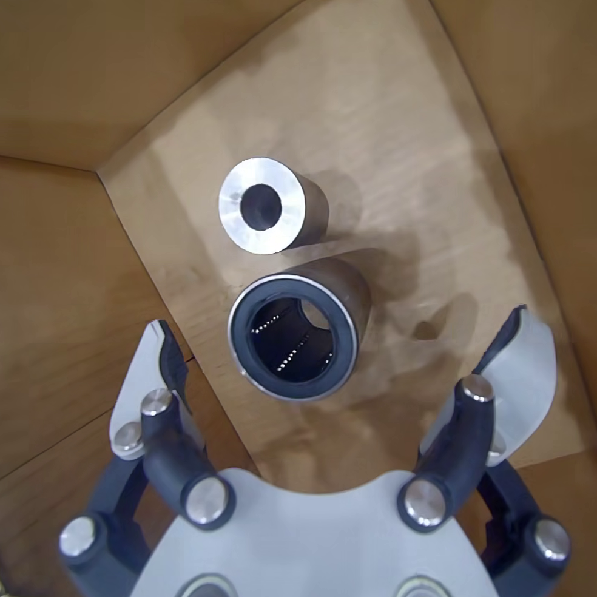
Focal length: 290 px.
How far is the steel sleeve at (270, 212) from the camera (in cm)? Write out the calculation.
Real size ≈ 3.7 cm
Opposite edges: (247, 251), (295, 171)
Size in pixels = √((295 − 247)² + (251 − 171)²) = 93 px
Depth = focal length × real size ÷ size in pixels = 290 × 3.7 ÷ 93 = 11.5 cm
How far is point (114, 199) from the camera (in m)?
0.186
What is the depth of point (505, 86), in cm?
10.7
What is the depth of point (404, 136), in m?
0.143
